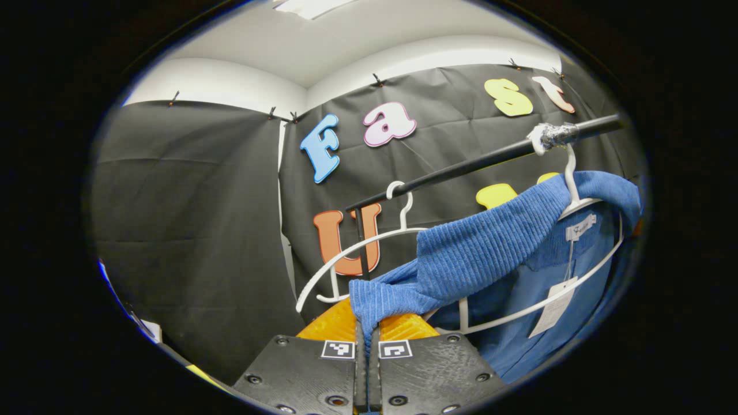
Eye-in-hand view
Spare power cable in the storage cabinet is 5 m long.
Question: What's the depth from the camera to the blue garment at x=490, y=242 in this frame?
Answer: 0.102 m

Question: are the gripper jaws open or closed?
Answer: The jaws are nearly closed, with fabric between them.

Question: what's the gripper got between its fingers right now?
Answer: It's pinching part of a blue ribbed garment.

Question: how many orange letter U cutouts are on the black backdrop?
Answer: One

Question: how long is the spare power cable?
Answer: 5 m

